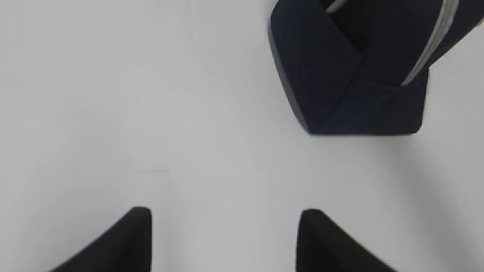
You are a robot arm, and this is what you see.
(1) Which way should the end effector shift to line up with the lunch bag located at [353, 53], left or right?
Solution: Right
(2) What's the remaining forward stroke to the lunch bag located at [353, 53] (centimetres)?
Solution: 29.9 centimetres
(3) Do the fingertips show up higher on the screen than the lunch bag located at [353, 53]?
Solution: No
